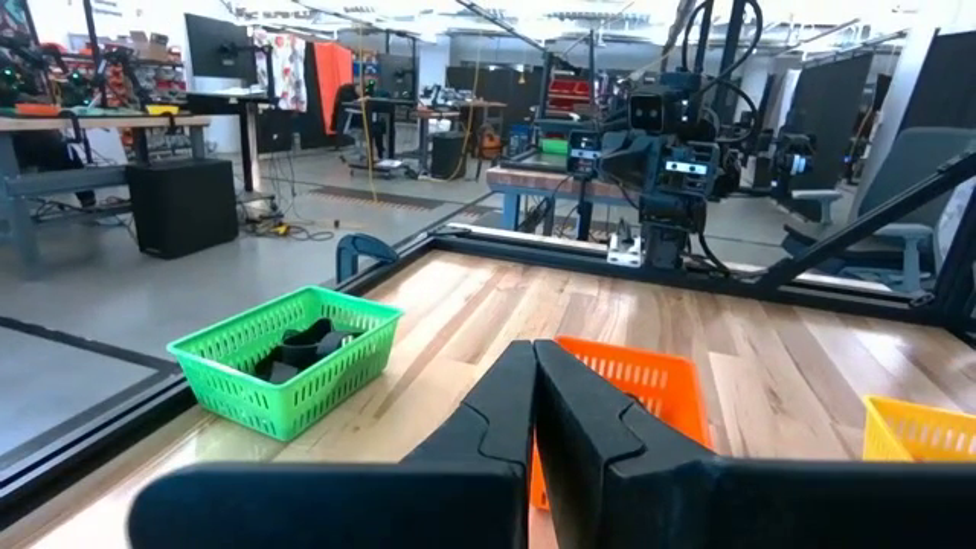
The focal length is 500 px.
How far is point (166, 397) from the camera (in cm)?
36.7
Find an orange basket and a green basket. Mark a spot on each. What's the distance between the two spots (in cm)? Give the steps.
Orange basket: at (656, 375), depth ~ 39.7 cm
Green basket: at (285, 404), depth ~ 33.3 cm
Difference in the image plane ~ 27.2 cm
Depth difference = 39.7 - 33.3 = 6.4 cm
Straight-line distance = sqrt(difference in the image plane**2 + depth difference**2) = sqrt(27.2**2 + 6.4**2) = 27.9 cm
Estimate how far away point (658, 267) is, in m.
0.738
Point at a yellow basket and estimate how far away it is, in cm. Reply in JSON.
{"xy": [912, 432], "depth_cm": 34.8}
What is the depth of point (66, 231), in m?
3.550
